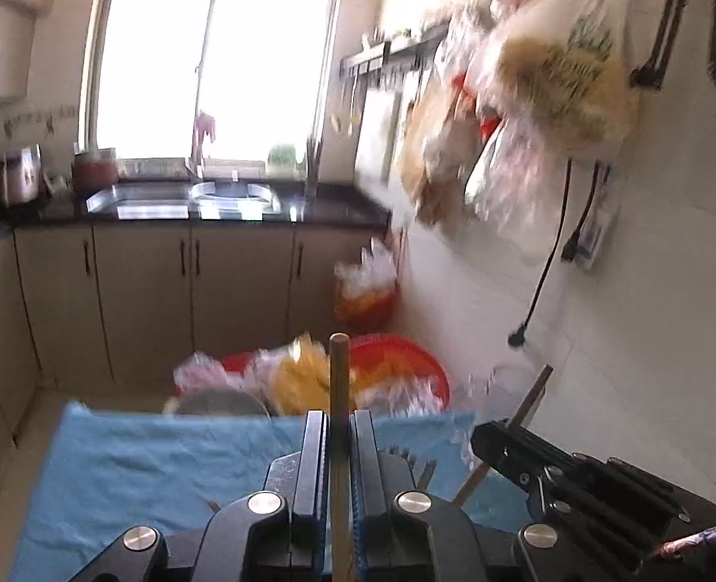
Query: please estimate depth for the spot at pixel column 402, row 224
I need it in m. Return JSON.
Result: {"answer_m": 1.366}
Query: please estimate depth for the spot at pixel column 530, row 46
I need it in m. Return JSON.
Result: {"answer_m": 0.441}
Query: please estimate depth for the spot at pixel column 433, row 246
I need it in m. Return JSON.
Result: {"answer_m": 1.149}
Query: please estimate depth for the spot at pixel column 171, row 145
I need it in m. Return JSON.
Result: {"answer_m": 1.731}
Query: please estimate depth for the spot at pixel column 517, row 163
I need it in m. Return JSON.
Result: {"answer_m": 0.666}
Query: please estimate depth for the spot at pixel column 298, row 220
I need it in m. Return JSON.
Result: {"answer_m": 1.392}
